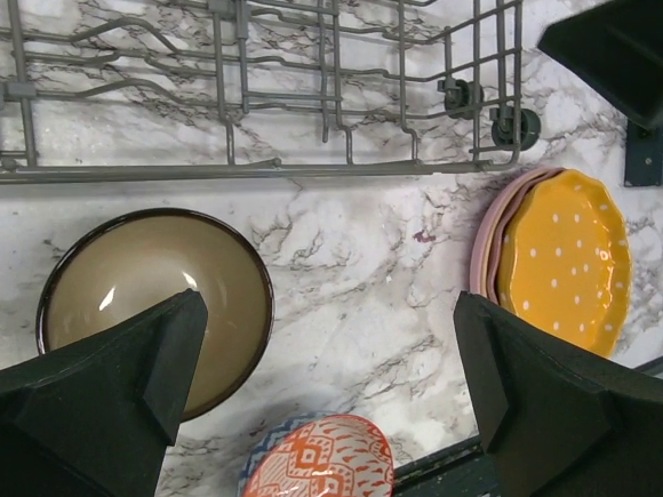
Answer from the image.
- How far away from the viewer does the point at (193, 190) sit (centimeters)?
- The camera is 28.6 centimeters from the point at (193, 190).
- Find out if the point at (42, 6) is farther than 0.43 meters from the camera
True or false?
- False.
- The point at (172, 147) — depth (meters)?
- Approximately 0.276 meters.
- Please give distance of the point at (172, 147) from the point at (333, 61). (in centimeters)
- Somewhere around 13.4 centimeters.
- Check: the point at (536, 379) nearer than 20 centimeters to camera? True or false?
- True.
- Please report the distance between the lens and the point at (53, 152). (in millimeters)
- The camera is 246 millimeters from the point at (53, 152).
